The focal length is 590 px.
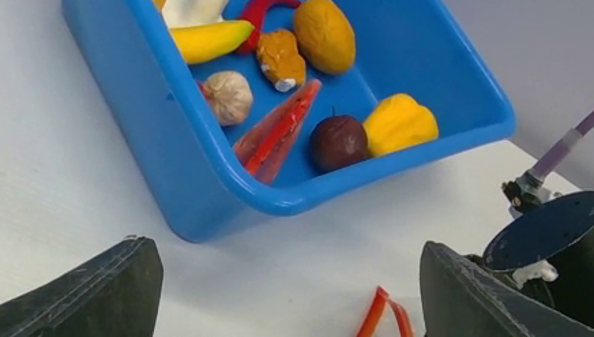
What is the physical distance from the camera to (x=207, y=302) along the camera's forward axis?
43.5cm

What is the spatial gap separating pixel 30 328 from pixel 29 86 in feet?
1.313

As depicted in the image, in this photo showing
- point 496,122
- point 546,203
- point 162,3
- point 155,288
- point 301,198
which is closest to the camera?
point 155,288

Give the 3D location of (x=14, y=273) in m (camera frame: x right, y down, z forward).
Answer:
(-0.177, 0.066, 0.369)

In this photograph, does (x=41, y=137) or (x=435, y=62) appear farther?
(x=435, y=62)

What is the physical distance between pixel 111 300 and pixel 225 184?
22.9 centimetres

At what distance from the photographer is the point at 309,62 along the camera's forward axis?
0.652 m

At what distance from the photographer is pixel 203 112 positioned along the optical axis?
1.162 feet

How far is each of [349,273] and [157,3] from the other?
289 millimetres

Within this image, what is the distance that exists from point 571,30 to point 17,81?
670 millimetres

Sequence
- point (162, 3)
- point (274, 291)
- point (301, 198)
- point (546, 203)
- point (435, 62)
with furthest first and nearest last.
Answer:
point (435, 62)
point (162, 3)
point (274, 291)
point (301, 198)
point (546, 203)

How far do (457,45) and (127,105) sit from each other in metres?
0.367

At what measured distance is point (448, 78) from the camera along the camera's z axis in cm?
64.4

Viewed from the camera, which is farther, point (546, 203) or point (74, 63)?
point (74, 63)

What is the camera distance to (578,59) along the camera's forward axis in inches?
31.51

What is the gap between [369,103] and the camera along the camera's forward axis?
0.686m

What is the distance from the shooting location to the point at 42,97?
44.6cm

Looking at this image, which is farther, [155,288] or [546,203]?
[546,203]

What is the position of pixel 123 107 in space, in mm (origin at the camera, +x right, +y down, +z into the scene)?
(-128, -45, 441)

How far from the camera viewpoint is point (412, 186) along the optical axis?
65.2cm

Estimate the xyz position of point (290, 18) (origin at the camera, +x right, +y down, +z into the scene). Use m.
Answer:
(-0.007, -0.172, 0.683)

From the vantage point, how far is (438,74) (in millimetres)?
650

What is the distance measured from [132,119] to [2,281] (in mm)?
142
